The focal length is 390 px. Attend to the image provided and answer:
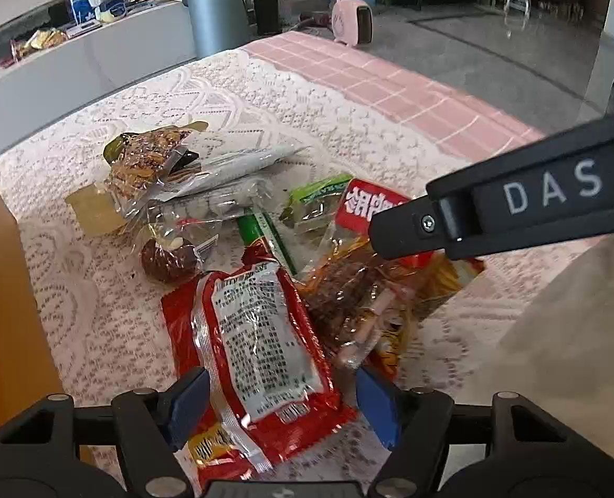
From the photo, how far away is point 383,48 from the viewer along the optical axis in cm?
167.1

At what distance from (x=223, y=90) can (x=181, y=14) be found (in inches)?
53.85

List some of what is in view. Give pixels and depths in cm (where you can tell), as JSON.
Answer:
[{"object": "white label", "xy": [265, 345], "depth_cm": 17.0}, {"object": "beige cloth", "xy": [596, 377]}, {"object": "lace tablecloth", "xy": [307, 104]}]

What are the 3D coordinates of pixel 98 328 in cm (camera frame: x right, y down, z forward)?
(-13.8, 5.2, 23.1)

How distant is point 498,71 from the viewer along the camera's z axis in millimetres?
1575

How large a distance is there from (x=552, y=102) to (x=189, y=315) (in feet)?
5.921

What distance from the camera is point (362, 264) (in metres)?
0.191

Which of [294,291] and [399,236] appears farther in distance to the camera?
[294,291]

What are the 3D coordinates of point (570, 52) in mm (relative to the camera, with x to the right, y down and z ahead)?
(1889, -1438, 2070)

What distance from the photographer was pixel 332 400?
15.3 cm

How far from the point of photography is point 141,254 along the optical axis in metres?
0.225

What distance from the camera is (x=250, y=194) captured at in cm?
26.7

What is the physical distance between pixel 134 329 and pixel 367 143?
26.3cm

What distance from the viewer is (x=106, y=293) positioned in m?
0.250

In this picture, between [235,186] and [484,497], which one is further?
[235,186]

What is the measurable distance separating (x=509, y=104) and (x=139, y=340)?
1.569m

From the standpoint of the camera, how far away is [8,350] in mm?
146

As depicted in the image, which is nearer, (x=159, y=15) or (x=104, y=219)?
(x=104, y=219)
